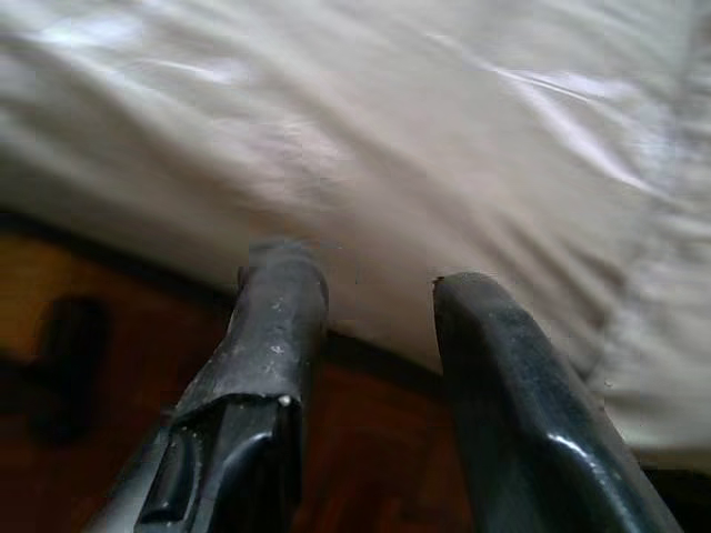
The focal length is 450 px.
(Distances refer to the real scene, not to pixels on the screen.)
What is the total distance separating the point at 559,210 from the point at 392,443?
0.709 m

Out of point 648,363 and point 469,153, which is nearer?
point 648,363

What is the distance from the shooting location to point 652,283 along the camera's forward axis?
0.754 ft

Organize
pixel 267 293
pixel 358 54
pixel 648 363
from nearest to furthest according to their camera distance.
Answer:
pixel 267 293 < pixel 648 363 < pixel 358 54

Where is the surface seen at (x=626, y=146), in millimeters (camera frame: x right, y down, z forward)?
(180, -76, 286)

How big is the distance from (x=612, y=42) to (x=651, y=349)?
0.211 m

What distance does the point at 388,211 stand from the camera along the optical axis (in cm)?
25.9

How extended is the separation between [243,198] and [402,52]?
132 millimetres

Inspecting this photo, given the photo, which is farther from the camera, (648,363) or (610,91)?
(610,91)

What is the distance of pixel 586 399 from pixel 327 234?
0.678 feet

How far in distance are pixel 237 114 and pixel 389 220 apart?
0.104 metres

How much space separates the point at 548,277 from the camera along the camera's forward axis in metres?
0.271

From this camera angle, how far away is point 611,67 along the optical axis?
0.969ft

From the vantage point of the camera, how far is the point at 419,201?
26.2 centimetres

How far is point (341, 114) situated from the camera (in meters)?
0.258

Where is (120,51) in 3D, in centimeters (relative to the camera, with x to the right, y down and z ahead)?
(-12.5, -11.4, 23.9)

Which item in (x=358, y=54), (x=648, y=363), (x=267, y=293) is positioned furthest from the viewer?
(x=358, y=54)

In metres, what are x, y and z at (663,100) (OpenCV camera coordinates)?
(0.196, -0.101, 0.273)

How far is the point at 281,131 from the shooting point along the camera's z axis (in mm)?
251

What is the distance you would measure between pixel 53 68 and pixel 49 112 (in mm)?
23

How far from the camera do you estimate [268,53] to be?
254 millimetres

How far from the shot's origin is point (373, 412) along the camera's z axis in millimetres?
861

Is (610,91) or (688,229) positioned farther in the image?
(610,91)
